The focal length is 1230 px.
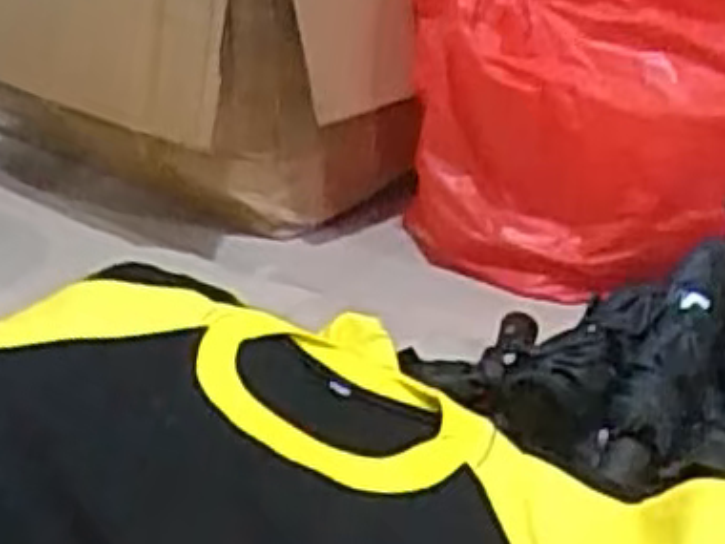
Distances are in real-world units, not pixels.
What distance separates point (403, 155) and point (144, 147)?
283 millimetres

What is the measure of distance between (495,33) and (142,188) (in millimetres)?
477

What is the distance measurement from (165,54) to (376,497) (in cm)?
64.2

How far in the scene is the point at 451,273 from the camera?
4.144 ft

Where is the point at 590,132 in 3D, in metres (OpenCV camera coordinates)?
(0.211, -0.130, 1.167)

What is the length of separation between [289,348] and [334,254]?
0.526 meters

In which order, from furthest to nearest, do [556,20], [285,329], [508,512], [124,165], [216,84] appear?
[124,165] → [216,84] → [556,20] → [285,329] → [508,512]

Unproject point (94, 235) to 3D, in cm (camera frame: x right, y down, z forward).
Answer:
(-29.3, -3.9, 132.7)

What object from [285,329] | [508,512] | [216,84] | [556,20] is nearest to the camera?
[508,512]

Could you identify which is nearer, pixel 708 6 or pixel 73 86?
pixel 708 6

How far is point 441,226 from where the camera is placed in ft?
4.091

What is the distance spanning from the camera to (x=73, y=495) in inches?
27.81

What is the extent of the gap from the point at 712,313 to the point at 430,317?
35.4 cm

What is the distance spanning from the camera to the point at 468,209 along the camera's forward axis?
1221mm

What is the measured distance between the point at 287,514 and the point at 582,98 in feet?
1.929

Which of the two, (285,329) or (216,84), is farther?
(216,84)

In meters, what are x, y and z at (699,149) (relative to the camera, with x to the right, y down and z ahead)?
(0.294, -0.108, 1.115)

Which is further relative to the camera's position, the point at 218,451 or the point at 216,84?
the point at 216,84

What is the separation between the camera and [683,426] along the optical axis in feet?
2.763

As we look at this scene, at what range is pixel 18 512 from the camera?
0.698 metres

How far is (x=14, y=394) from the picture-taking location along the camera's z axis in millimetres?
729

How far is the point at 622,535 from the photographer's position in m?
0.634

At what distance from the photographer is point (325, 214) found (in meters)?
1.336
